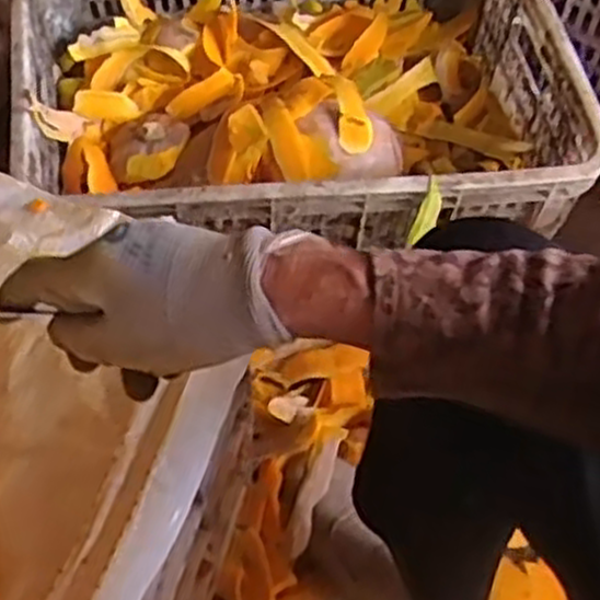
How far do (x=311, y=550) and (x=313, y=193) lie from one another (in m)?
0.34

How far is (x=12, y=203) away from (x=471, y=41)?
2.108 ft

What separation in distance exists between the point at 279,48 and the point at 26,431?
55.7 centimetres

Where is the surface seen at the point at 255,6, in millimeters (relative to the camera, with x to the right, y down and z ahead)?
(-52, -349, 979)

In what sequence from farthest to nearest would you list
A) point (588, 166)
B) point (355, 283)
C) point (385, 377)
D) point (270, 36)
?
point (270, 36)
point (588, 166)
point (385, 377)
point (355, 283)

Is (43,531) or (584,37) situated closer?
(43,531)

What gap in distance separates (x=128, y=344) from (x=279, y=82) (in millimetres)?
590

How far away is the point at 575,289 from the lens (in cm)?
39.7

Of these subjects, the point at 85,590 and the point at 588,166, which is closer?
the point at 85,590

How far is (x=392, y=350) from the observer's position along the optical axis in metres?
0.41

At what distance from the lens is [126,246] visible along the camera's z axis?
1.334 feet

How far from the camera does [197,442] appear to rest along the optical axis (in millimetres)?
515

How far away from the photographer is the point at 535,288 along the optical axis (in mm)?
404

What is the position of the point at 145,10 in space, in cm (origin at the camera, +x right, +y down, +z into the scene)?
(-18.0, -33.6, 95.5)

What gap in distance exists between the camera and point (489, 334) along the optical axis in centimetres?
40.1

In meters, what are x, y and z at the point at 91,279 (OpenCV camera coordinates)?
(-0.099, -0.010, 0.406)

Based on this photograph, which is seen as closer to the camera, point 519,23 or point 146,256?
point 146,256

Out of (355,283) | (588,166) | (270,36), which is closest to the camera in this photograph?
(355,283)

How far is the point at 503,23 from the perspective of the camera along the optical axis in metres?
0.93

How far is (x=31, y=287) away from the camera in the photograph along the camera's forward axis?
421mm

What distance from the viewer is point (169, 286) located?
1.298 feet

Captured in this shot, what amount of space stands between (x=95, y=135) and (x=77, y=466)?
0.51m

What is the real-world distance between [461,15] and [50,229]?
627mm
